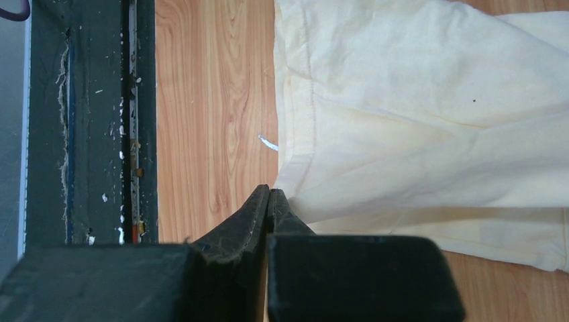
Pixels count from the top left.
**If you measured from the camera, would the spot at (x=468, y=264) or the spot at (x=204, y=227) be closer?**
spot at (x=468, y=264)

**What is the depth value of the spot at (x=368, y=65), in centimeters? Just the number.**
22

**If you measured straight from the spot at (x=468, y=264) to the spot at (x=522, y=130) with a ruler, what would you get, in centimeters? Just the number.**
9

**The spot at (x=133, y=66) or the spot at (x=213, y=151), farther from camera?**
spot at (x=133, y=66)

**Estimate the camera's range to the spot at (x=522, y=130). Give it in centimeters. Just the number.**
18

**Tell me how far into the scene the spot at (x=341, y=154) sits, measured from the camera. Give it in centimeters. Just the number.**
22

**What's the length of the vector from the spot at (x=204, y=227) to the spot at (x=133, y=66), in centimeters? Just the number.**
18

